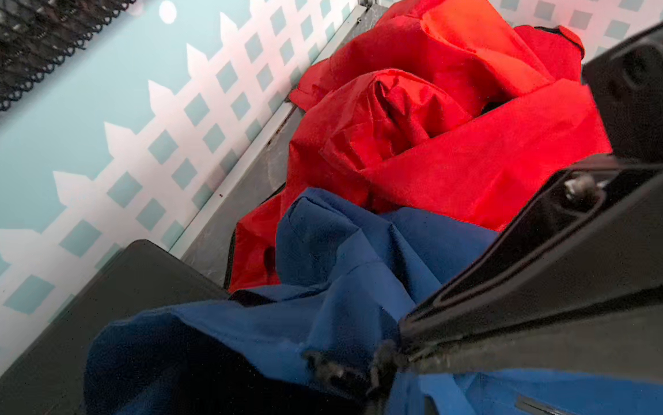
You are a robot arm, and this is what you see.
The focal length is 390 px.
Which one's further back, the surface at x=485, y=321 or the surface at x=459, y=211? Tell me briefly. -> The more distant is the surface at x=459, y=211.
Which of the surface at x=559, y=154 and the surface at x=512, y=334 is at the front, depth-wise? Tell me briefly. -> Should be the surface at x=512, y=334.
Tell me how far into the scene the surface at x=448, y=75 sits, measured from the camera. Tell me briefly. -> Looks like 0.357 m.
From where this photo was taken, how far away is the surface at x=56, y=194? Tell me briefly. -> Estimated at 0.409 m.
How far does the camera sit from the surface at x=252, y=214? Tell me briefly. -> Roughly 0.502 m.
